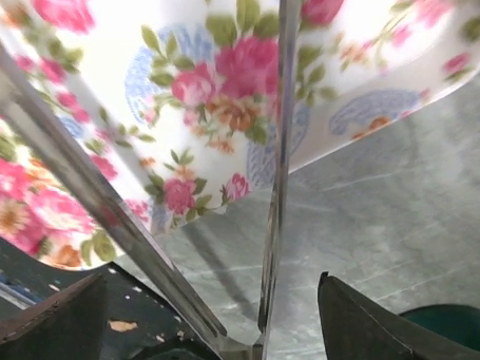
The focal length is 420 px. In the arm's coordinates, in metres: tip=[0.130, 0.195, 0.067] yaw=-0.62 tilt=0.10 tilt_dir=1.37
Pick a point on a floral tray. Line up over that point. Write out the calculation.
Floral tray: at (157, 70)
Where the gripper would land: (219, 208)
Offset right in the image ~ -0.022 m
Offset up in the image ~ 0.055 m
Image right, in the arm's axes = (cos(yaw), sin(yaw)) = (cos(-0.62), sin(-0.62)) = (0.814, -0.581)
Image up, in the arm's axes = (-sin(yaw), cos(yaw)) = (0.581, 0.814)
Move = offset right * image right + offset up * image up = -0.022 * (0.814, -0.581) + 0.055 * (0.581, 0.814) = (0.014, 0.058) m
Goal = tip + move = (0.130, 0.195) + (0.014, 0.058) = (0.144, 0.253) m
Distance to move = sqrt(0.014**2 + 0.058**2) = 0.060 m
Lined up before moving (within 0.02 m)? 0.060 >= 0.02, so no
